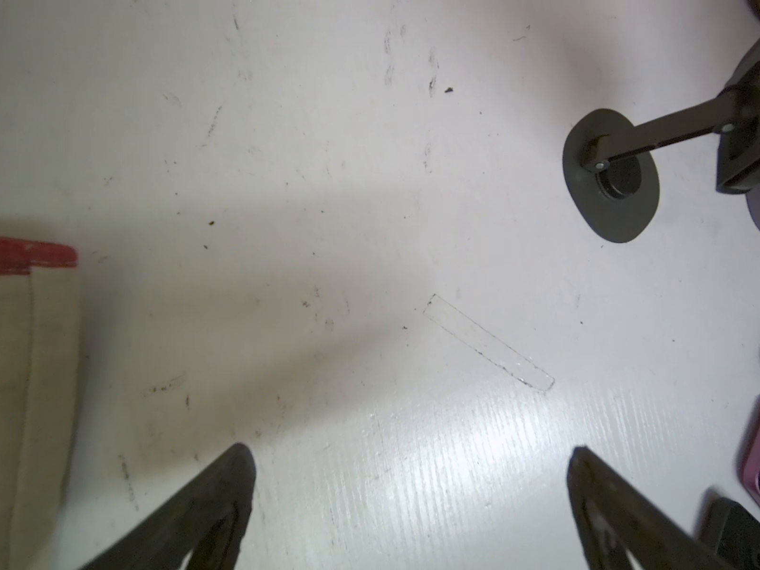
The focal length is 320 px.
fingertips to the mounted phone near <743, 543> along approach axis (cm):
5.4
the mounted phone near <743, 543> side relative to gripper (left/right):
right
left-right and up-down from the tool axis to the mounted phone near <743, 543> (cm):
22.5 to the right, then 15.6 down
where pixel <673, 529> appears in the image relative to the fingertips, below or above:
below
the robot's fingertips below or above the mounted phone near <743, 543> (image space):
above
